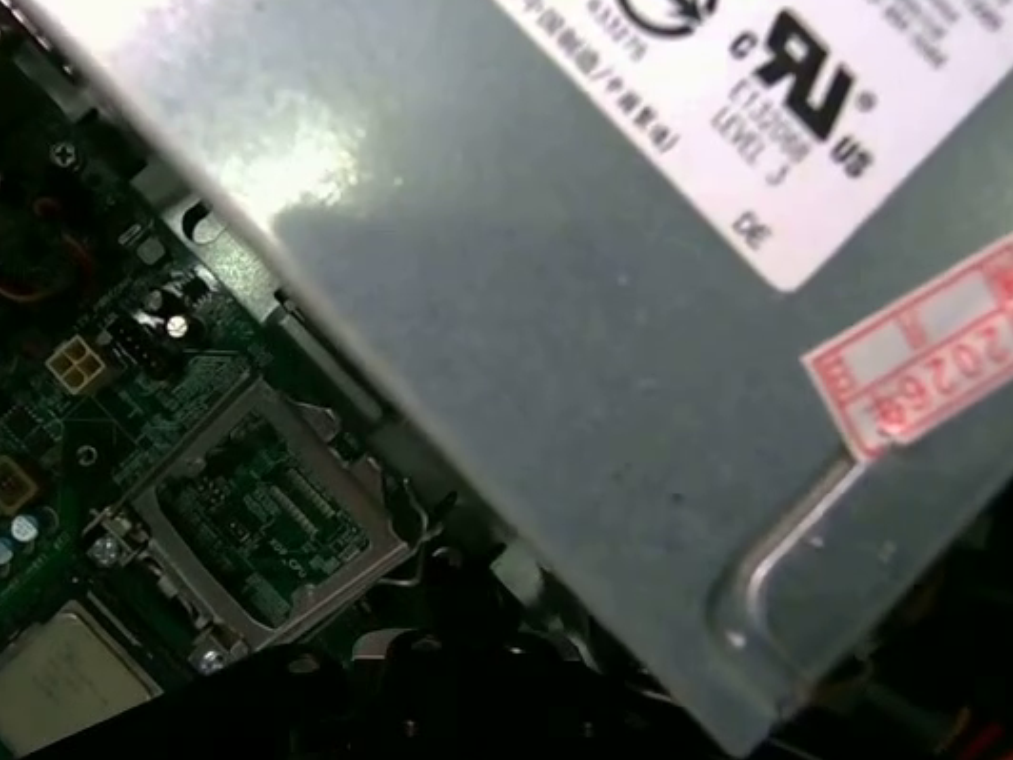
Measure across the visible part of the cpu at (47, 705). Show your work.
True span ≈ 3.3 cm
Edge pixels: (6, 744), (115, 641)
Span in the image = sqrt((115 - 6)^2 + (744 - 641)^2) = 150 px
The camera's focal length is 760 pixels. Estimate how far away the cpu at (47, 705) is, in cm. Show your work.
Distance = focal length * true span / span in the image = 760 * 3.3 / 150 = 16.7 cm
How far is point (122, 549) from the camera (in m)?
0.174
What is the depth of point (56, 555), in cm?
17.4
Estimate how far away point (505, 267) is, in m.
0.040
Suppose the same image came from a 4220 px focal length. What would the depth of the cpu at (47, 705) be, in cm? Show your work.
Distance = focal length * true span / span in the image = 4220 * 3.3 / 150 = 92.8 cm
